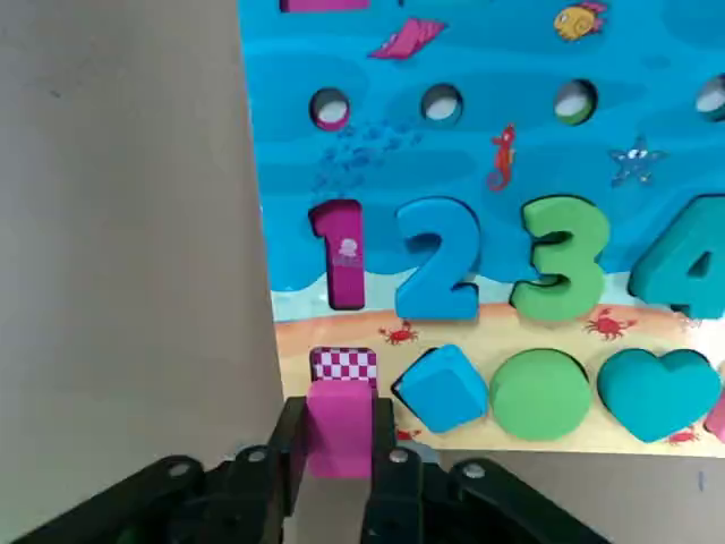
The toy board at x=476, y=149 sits 12.1 cm from the camera.
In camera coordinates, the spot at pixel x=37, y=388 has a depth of 18.1 cm.
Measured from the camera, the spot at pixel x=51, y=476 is 19.7 cm away.
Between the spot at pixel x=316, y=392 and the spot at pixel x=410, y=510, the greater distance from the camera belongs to the spot at pixel x=316, y=392.
